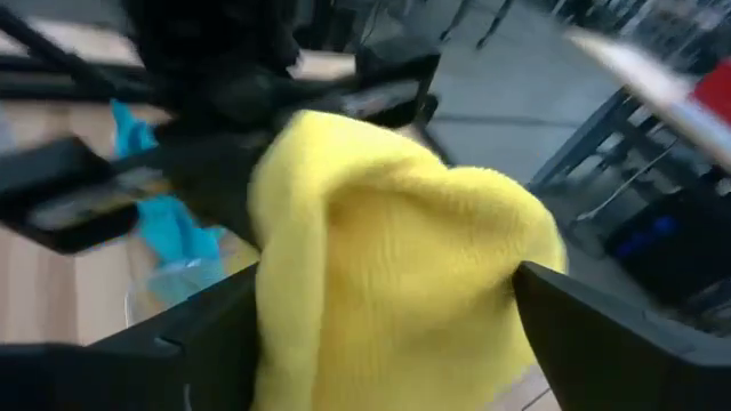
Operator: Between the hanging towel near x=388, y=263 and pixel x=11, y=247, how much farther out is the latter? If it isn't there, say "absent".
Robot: About 0.8 ft.
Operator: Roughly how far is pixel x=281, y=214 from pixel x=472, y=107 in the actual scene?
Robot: About 9.5 ft.
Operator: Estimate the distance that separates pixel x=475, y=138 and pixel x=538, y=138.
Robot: About 2.2 ft.
